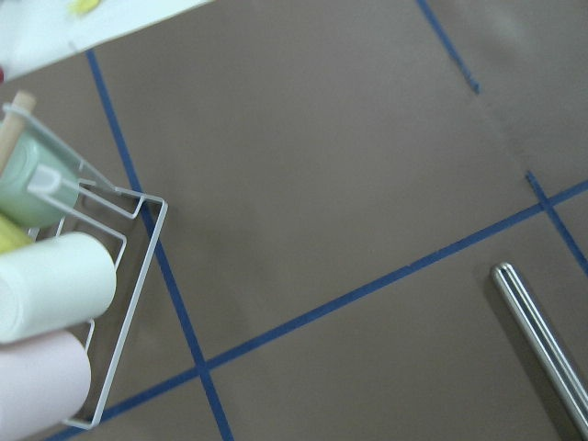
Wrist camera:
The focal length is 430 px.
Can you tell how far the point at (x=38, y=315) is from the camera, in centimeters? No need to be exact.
30 centimeters

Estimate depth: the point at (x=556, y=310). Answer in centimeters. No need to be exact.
43 centimeters

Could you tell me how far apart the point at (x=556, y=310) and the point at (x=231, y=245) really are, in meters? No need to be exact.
0.34 meters

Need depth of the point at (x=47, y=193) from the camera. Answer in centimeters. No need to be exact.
32 centimeters

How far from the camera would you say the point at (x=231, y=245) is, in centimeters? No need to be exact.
46 centimeters

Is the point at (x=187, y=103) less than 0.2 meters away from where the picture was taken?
no

